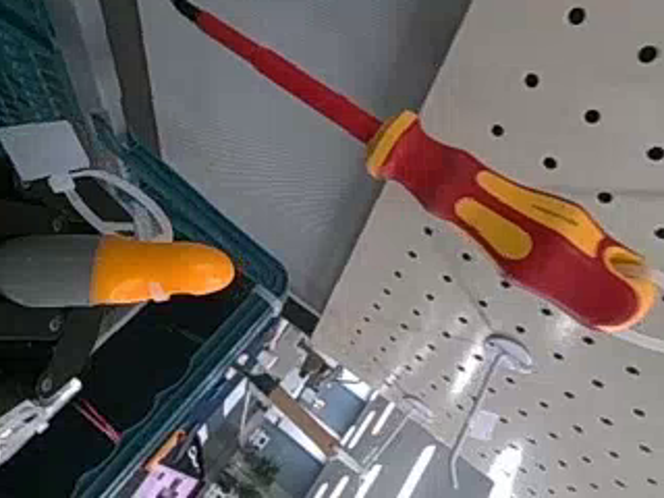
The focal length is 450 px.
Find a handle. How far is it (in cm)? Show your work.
Position in the image: (544, 239)
Edges: (376, 136), (649, 307)
Size in pixels = √((649 − 376)² + (307 − 136)²) = 322 px
Real size ≈ 9.7 cm
Distance = focal length × real size / size in pixels = 450 × 9.7 / 322 = 13.6 cm
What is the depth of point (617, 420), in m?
0.299
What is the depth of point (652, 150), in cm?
18.2
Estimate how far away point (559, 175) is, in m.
0.213
